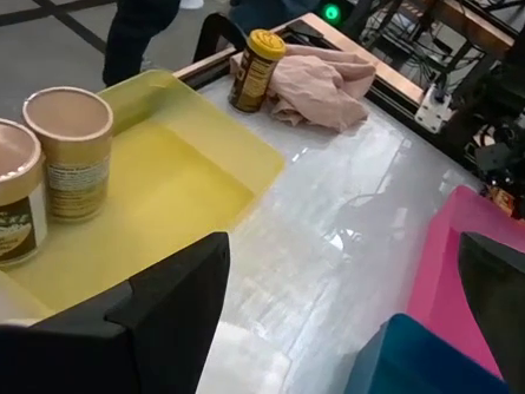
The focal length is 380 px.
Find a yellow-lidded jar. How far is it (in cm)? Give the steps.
Position in the image: (264, 52)
Opposite edges: (238, 109), (272, 33)
Size in pixels = √((272 − 238)² + (109 − 33)²) = 83 px
Actual size ≈ 11.4 cm
Depth = focal length × actual size ÷ size in pixels = 380 × 11.4 ÷ 83 = 52.2 cm
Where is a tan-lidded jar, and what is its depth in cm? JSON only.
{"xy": [67, 116], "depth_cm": 28.8}
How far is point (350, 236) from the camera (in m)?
0.482
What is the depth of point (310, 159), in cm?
54.2
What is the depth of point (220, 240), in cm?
9.9
